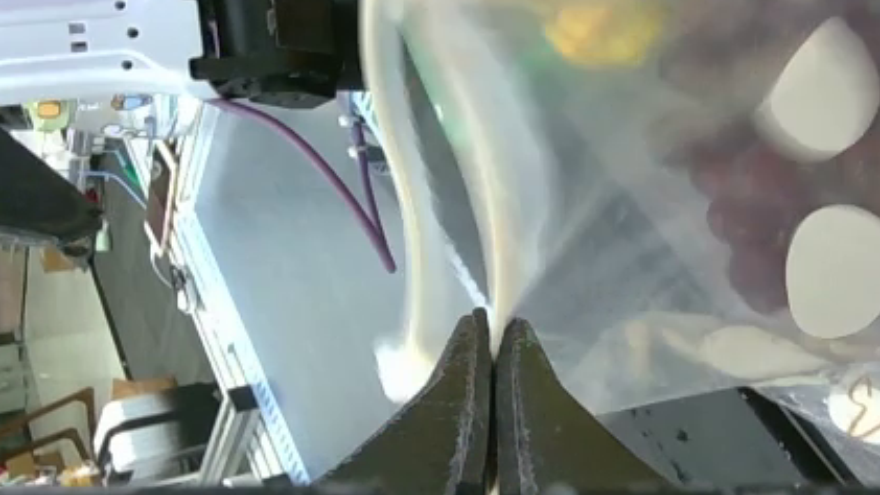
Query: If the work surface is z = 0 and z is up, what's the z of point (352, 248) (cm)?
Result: 0.0
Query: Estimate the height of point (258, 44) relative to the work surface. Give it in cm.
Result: 13.7
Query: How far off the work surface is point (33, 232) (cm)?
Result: 29.7
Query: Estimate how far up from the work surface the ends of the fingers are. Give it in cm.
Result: 23.9
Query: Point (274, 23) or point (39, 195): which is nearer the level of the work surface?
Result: point (274, 23)
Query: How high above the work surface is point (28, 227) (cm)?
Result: 29.8
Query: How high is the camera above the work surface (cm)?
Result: 33.1
